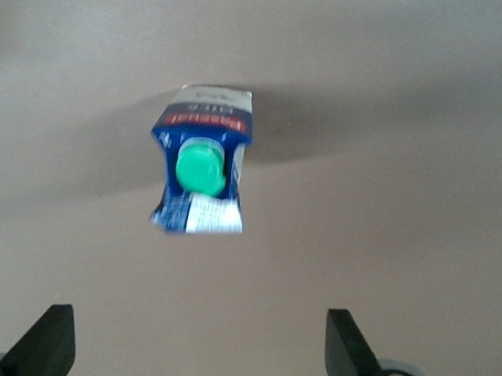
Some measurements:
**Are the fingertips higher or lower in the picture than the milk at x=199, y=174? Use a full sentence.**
In the picture, the fingertips appear lower than the milk at x=199, y=174.

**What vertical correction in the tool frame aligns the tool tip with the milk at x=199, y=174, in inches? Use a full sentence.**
For the arm to point straight at the milk at x=199, y=174, its up/down shift in the end effector's frame is 2.0 in up.

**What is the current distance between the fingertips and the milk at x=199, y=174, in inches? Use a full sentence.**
The gap between the jaw tips and the milk at x=199, y=174 is about 5.0 in.

